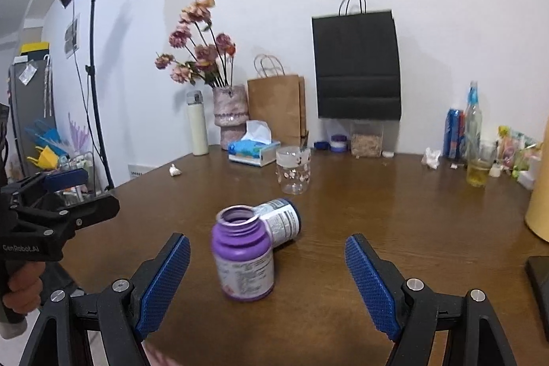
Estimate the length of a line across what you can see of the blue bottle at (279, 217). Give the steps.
True size ~ 6.2 cm
Opposite edges: (270, 200), (291, 240)
Apparent size = sqrt((291 - 270)**2 + (240 - 200)**2) = 45 px
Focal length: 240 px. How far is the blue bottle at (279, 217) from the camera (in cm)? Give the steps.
Distance from the camera = focal length * true size / apparent size = 240 * 6.2 / 45 = 33.1 cm
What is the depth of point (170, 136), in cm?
116.3
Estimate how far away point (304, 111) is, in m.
0.832
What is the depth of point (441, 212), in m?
0.367
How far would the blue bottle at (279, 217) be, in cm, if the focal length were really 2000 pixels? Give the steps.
Distance from the camera = focal length * true size / apparent size = 2000 * 6.2 / 45 = 275.6 cm
